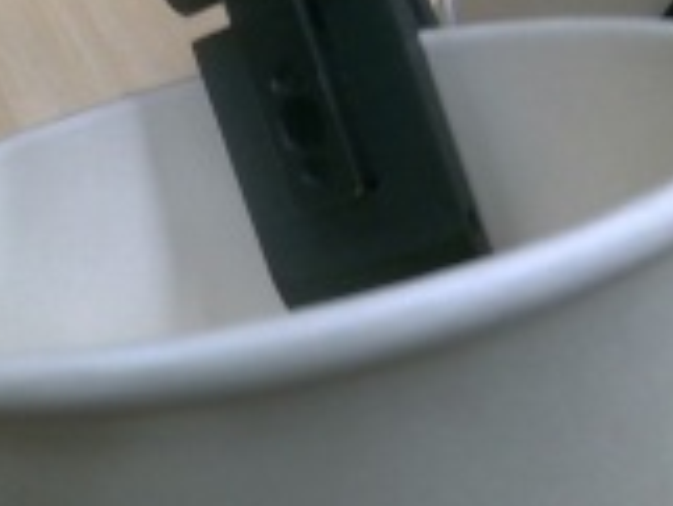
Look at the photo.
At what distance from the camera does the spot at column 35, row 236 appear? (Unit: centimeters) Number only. 9.2
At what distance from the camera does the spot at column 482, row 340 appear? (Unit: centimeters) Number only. 4.8
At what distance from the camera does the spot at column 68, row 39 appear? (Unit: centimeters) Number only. 27.8
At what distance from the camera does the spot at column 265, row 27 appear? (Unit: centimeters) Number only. 9.8
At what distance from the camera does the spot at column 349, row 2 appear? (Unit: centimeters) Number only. 9.9
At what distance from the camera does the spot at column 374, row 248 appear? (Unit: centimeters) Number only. 8.9
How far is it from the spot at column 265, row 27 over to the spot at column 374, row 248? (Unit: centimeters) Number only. 2.8
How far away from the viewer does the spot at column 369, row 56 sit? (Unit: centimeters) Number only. 9.4
